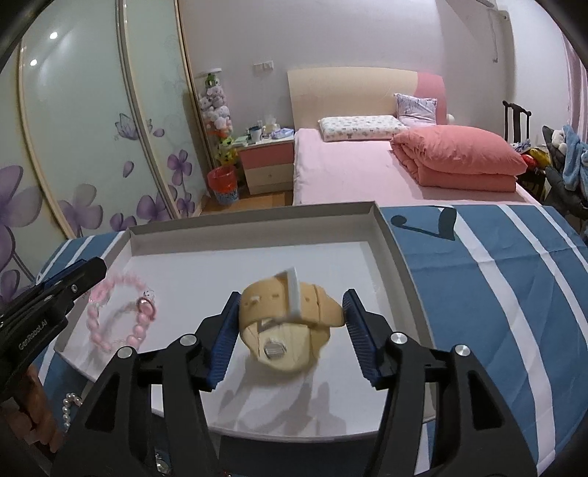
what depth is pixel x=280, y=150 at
around 1698 mm
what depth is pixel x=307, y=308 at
around 90 mm
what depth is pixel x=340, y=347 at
around 147 mm
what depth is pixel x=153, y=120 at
around 1183 mm
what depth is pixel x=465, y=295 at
around 157 mm
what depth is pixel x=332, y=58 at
around 1482 mm
